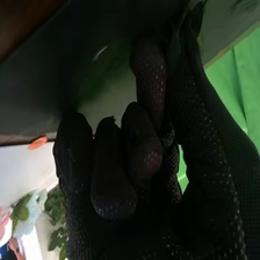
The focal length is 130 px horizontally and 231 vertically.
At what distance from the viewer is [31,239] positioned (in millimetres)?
2485

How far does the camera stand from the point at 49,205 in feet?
9.11

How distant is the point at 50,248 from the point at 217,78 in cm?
335.2

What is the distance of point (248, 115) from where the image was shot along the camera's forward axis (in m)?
1.04

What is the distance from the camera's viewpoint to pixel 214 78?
1.08 meters

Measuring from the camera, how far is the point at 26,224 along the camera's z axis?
226 mm

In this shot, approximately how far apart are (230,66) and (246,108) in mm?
227

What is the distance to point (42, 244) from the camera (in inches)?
102.91

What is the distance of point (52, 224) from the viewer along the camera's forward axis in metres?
2.80

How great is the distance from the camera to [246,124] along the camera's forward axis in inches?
41.63

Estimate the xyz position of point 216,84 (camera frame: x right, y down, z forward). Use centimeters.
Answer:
(70.9, -21.0, 108.2)

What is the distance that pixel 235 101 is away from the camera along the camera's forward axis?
1070 millimetres

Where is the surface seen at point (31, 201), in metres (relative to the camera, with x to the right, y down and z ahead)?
(-0.182, 0.075, 0.238)

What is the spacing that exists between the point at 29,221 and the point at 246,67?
56.07 inches

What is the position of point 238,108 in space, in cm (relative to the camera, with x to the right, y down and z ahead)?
(88.1, -9.5, 106.7)
